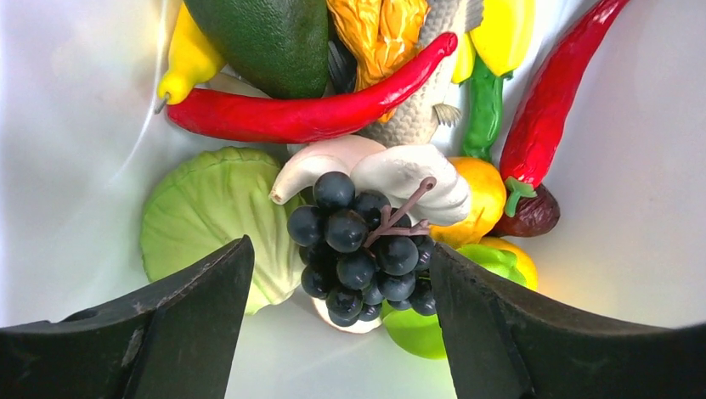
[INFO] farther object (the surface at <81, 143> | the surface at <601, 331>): the surface at <81, 143>
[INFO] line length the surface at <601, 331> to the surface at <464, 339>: 52 mm
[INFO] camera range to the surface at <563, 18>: 251 mm
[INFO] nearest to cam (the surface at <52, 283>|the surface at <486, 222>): the surface at <52, 283>
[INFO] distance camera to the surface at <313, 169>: 181 mm
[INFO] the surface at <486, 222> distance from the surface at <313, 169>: 112 mm
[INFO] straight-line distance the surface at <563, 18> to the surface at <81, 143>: 291 mm
